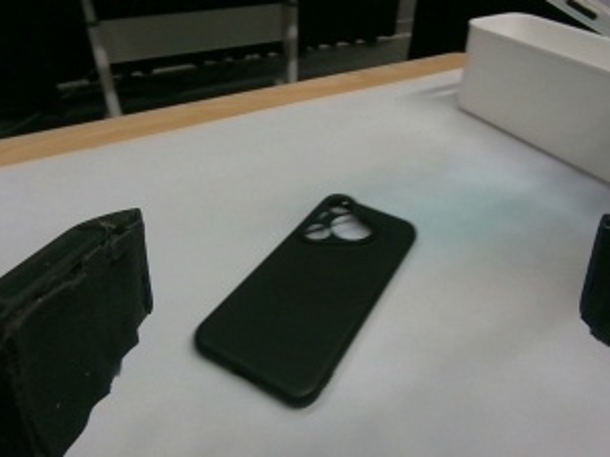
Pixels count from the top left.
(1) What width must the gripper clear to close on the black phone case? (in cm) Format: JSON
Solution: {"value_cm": 7.2}
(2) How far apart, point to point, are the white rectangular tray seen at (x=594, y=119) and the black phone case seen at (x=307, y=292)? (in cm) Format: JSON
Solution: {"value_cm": 30.4}
